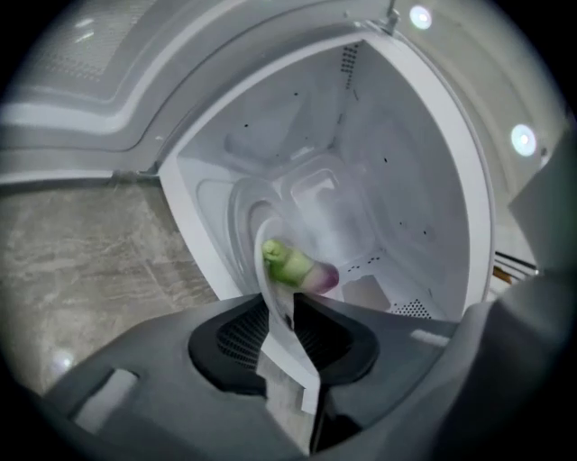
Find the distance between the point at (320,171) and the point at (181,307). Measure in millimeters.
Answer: approximately 338 mm
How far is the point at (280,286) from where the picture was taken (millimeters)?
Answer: approximately 112 mm
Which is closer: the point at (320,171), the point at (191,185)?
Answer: the point at (191,185)
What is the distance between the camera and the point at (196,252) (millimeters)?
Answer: approximately 97 mm
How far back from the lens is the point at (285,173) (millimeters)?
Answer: approximately 313 mm
